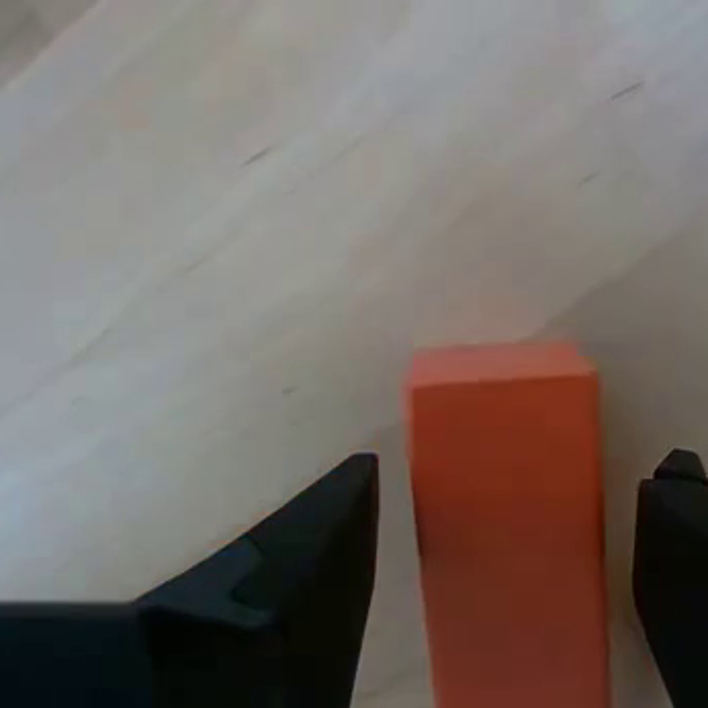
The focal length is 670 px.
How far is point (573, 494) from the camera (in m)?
0.099
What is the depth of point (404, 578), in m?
0.136
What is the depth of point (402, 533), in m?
0.134
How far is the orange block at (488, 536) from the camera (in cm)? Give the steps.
True size ≈ 2.8 cm
Edges: (417, 539), (604, 533)
Size in pixels = √((604 - 417)² + (539 - 533)²) = 187 px
Depth = focal length · true size / size in pixels = 670 · 2.8 / 187 = 10.0 cm
